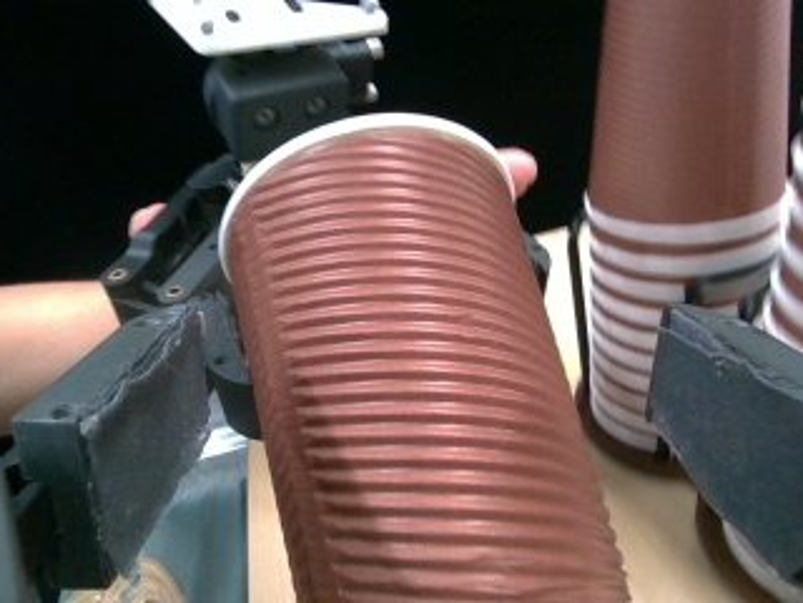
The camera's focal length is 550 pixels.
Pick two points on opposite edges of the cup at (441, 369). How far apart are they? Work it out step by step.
True size ≈ 6.3 cm
Edge pixels: (260, 410), (552, 345)
Size in pixels = √((552 − 260)² + (410 − 345)²) = 299 px
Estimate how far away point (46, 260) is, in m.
1.15
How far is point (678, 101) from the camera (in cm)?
21.9
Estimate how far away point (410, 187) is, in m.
0.12
